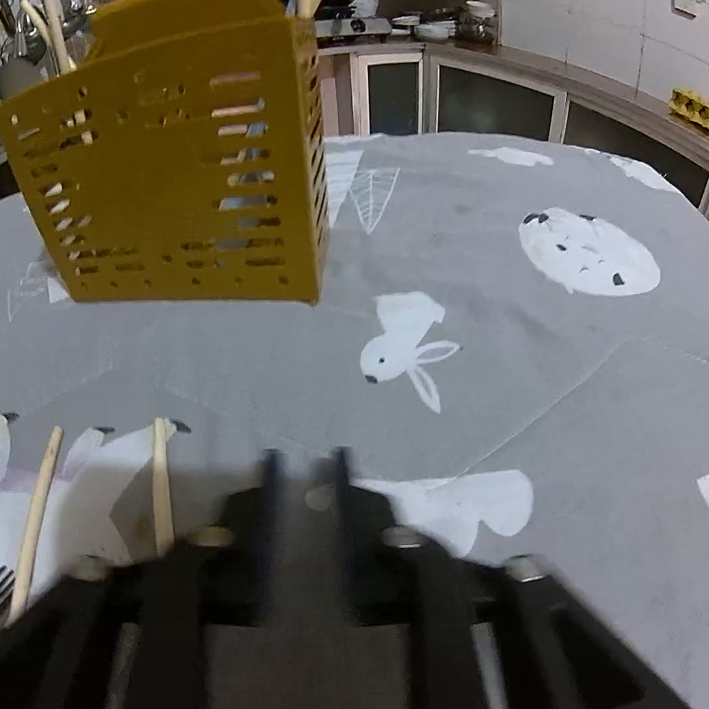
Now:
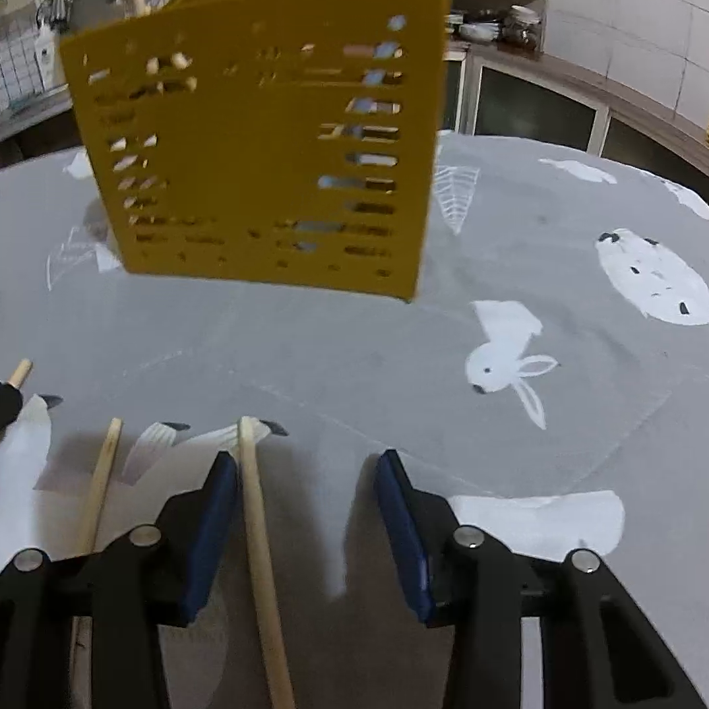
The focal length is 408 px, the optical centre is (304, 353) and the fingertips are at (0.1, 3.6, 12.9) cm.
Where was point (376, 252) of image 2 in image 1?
[273, 262]
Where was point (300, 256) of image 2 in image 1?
[209, 273]
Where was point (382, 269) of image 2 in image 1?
[282, 277]
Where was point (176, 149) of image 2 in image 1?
[98, 191]
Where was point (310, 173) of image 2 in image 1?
[205, 198]
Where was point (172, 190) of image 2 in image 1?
[98, 227]
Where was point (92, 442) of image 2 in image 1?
[38, 447]
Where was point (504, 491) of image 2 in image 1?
[394, 475]
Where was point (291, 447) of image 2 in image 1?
[194, 442]
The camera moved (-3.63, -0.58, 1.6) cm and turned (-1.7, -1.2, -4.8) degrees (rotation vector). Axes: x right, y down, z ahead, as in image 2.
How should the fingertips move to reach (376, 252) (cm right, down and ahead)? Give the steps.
Match in image 1: (273, 262)
Lens distortion: small
Corrected for the turn = (273, 262) rotated by (1.7, 1.2, 4.8) degrees = (290, 247)
Parallax in x = 290 - 376 = -86 px
Pixels from centre = 290 - 304 = -14 px
Depth = (focal length * move right - pixels from centre * move ahead) / parallax = (408 * (-3.63) - (-14) * 1.6) / (-86) = (-1481.04 - (-22.4)) / (-86) = -1458.64 / (-86) = 17.0 cm
Right of the camera = (x - centre x) * depth / focal length = (376 - 304) * 17.0 / 408 = 3.0 cm
Down from the camera = (y - centre y) * depth / focal length = (252 - 353) * 17.0 / 408 = -4.2 cm
Offset = (right, down, depth) - fingertips = (3.0, -4.2, 17.0) - (0.1, 3.6, 12.9) = (2.9, -7.8, 4.1) cm
Would closing now pinch that exact spot? no
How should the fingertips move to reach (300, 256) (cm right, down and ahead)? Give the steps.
Match in image 1: (209, 273)
Lens distortion: small
Corrected for the turn = (209, 273) rotated by (1.7, 1.2, 4.8) degrees = (225, 253)
Parallax in x = 225 - 300 = -75 px
Pixels from centre = 225 - 304 = -79 px
Depth = (focal length * move right - pixels from centre * move ahead) / parallax = (408 * (-3.63) - (-79) * 1.6) / (-75) = (-1481.04 - (-126.4)) / (-75) = -1354.64 / (-75) = 18.1 cm
Right of the camera = (x - centre x) * depth / focal length = (300 - 304) * 18.1 / 408 = -0.2 cm
Down from the camera = (y - centre y) * depth / focal length = (256 - 353) * 18.1 / 408 = -4.3 cm
Offset = (right, down, depth) - fingertips = (-0.2, -4.3, 18.1) - (0.1, 3.6, 12.9) = (-0.3, -7.9, 5.2) cm
Would closing now pinch that exact spot? no
